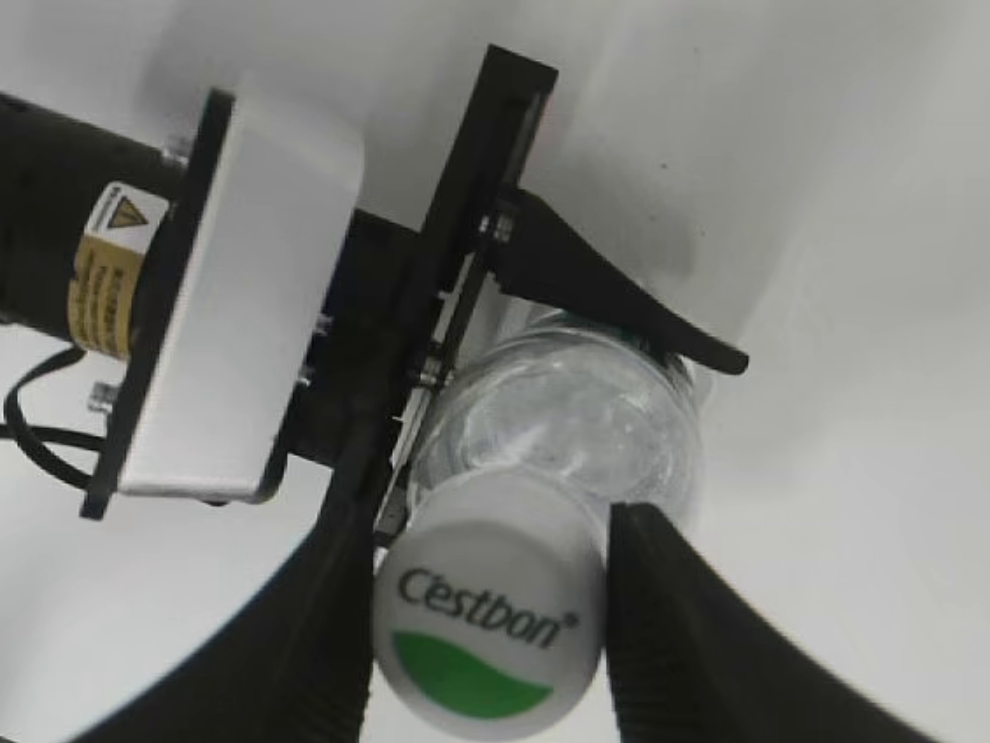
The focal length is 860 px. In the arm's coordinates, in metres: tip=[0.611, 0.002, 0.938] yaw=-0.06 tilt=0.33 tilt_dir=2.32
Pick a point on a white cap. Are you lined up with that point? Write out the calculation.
White cap: at (491, 587)
Where the gripper would land: (494, 568)
Error right in the image ≈ 0.005 m
Error up in the image ≈ 0.007 m (as if seen from straight overhead; perspective puts the point's pixel below the landing spot)
Image right, in the arm's axes = (cos(yaw), sin(yaw)) = (cos(-0.06), sin(-0.06)) = (0.998, -0.060)
Image up, in the arm's axes = (-sin(yaw), cos(yaw)) = (0.060, 0.998)
Move = error right × image right + error up × image up = 0.005 × (0.998, -0.060) + 0.007 × (0.060, 0.998) = (0.005, 0.007) m
New position = tip + move = (0.611, 0.002) + (0.005, 0.007) = (0.616, 0.009) m
Length of the move = √(0.005² + 0.007²) = 0.009 m
Lined up (within 0.02 m)? 0.009 < 0.02, so yes
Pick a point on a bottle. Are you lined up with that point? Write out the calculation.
Bottle: at (570, 421)
Where the gripper would land: (494, 568)
Error right in the image ≈ 0.005 m
Error up in the image ≈ 0.012 m
Image right, in the arm's axes = (cos(yaw), sin(yaw)) = (cos(-0.06), sin(-0.06)) = (0.998, -0.060)
Image up, in the arm's axes = (-sin(yaw), cos(yaw)) = (0.060, 0.998)
Move = error right × image right + error up × image up = 0.005 × (0.998, -0.060) + 0.012 × (0.060, 0.998) = (0.006, 0.012) m
New position = tip + move = (0.611, 0.002) + (0.006, 0.012) = (0.617, 0.014) m
Length of the move = √(0.006² + 0.012²) = 0.013 m
Lined up (within 0.02 m)? 0.013 < 0.02, so yes
